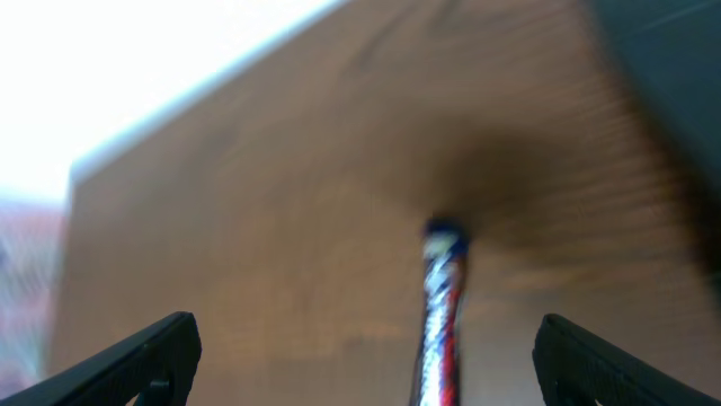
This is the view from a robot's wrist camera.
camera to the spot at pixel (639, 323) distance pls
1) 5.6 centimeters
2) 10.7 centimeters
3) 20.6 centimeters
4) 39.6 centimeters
3) 20.6 centimeters
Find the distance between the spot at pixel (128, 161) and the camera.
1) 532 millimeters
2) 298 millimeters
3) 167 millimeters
1) 532 millimeters
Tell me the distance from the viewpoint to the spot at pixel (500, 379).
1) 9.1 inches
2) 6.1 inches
1) 9.1 inches
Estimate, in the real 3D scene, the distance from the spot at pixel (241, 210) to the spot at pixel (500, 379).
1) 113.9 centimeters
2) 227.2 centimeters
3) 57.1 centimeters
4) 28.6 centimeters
4) 28.6 centimeters
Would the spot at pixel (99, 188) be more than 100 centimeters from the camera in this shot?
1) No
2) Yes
1) No
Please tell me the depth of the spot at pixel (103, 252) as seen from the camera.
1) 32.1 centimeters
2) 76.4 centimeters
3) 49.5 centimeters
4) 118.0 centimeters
3) 49.5 centimeters
